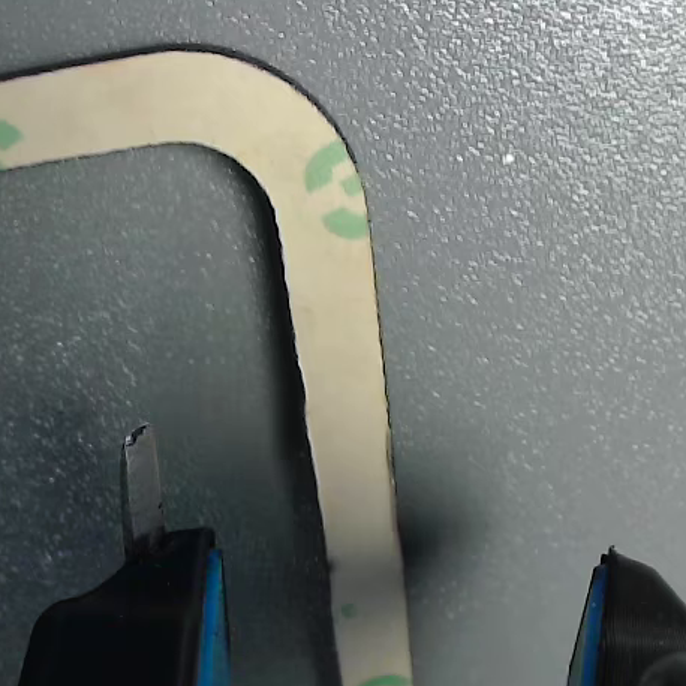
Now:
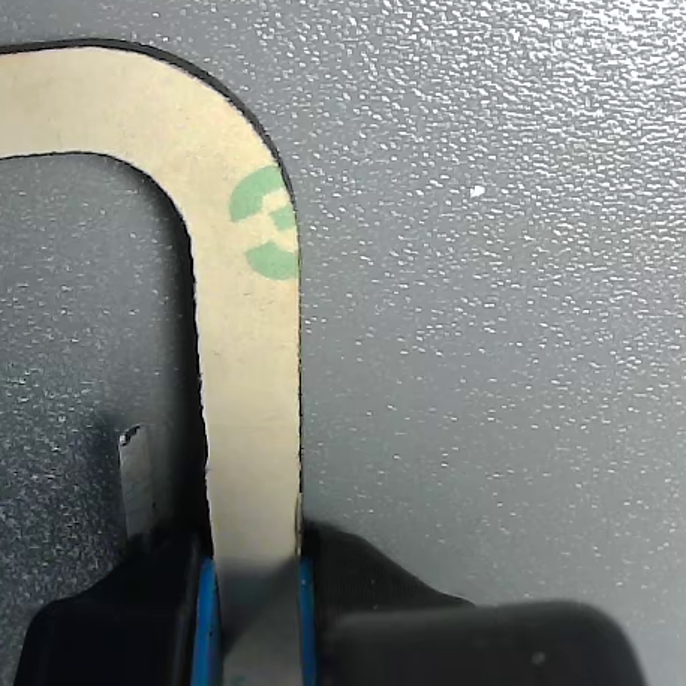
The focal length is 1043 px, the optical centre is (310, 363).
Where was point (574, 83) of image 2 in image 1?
[591, 68]
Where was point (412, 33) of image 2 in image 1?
[455, 20]
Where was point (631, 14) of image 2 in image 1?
[641, 10]
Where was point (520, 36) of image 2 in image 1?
[546, 26]
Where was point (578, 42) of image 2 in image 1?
[595, 33]
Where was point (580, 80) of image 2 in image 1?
[596, 65]
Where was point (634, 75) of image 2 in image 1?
[642, 63]
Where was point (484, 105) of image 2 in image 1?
[515, 84]
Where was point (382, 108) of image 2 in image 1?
[429, 83]
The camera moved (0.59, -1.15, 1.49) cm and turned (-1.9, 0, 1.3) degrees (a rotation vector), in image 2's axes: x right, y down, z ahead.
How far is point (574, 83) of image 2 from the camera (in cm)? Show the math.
In image 1: (591, 68)
Lens distortion: too large to triangulate
Depth: about 10.2 cm
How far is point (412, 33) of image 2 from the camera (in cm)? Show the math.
In image 1: (455, 20)
Lens distortion: too large to triangulate
Depth: about 9.9 cm
